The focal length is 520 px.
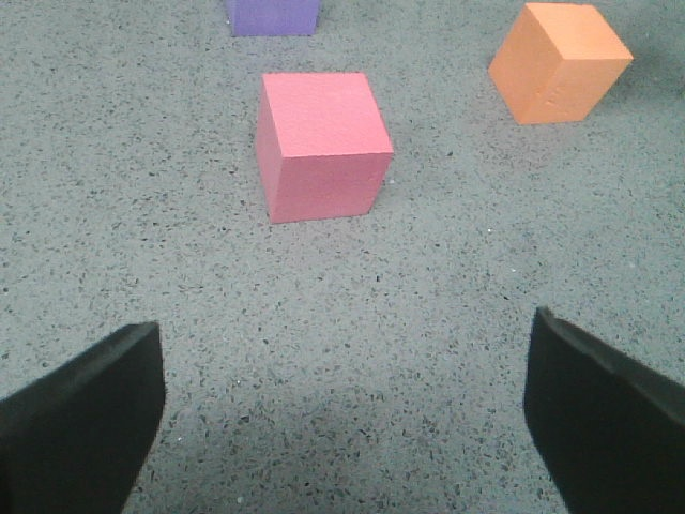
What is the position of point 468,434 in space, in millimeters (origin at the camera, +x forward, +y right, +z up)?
(257, 61, -98)

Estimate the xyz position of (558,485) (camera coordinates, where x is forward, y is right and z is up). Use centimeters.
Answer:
(9.0, 3.6, -4.3)

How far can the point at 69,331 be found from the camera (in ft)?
0.805

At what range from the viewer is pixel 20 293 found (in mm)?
250

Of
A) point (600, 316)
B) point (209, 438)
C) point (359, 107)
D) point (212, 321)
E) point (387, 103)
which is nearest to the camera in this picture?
point (209, 438)

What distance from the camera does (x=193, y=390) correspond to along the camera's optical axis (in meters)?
0.242

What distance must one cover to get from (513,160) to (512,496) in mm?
217

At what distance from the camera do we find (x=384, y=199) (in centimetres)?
32.7

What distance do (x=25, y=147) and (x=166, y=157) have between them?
75mm

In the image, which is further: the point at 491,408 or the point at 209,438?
the point at 491,408

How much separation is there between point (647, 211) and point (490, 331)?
0.166 m

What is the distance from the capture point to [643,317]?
1.041 ft

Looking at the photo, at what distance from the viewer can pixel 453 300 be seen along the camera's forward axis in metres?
0.297

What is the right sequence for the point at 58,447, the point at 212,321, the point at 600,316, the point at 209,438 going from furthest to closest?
the point at 600,316 → the point at 212,321 → the point at 209,438 → the point at 58,447

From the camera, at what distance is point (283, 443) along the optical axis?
0.779ft

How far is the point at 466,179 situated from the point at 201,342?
19.9cm

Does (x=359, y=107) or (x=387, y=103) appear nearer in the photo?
(x=359, y=107)

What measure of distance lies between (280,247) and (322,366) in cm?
7.1

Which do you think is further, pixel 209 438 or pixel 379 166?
pixel 379 166

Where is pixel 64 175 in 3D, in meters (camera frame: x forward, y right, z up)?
(0.290, -0.153, 0.032)

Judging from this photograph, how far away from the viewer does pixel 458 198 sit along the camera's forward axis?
0.340 m

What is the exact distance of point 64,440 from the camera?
7.0cm

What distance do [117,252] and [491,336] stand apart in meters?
0.204
